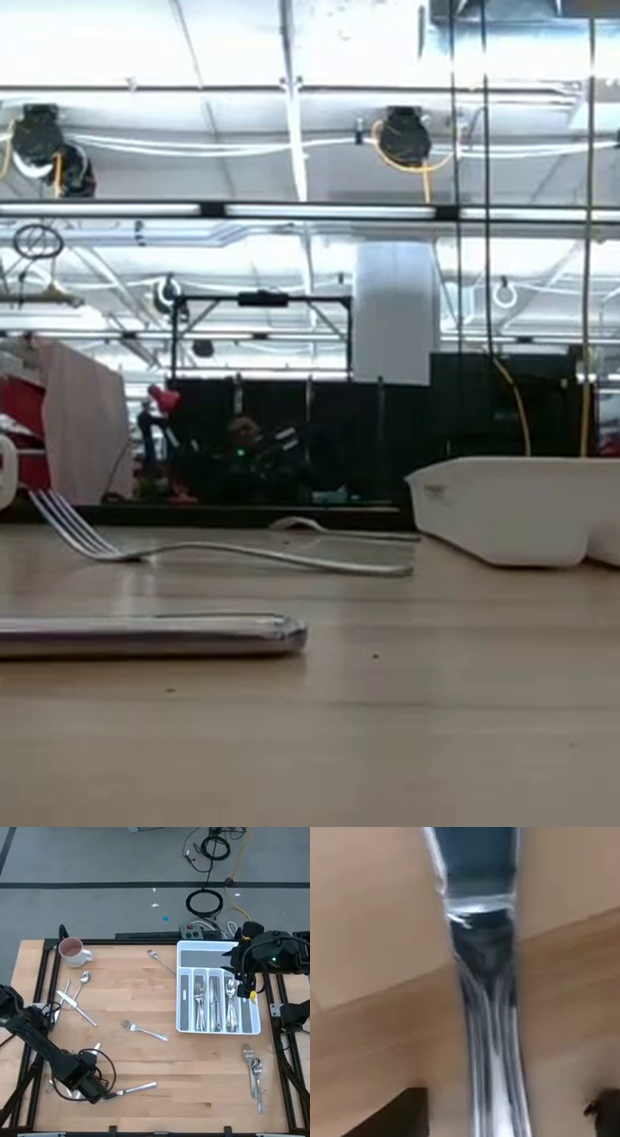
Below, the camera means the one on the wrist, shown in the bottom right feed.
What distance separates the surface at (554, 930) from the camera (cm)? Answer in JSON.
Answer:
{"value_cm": 9.0}
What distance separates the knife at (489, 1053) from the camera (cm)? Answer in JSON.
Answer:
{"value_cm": 9.9}
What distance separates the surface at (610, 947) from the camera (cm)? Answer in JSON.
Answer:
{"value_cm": 9.1}
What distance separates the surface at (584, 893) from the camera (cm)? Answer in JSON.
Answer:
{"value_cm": 8.7}
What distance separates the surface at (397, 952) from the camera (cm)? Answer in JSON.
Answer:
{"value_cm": 9.3}
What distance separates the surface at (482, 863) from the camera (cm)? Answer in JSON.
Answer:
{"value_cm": 8.4}
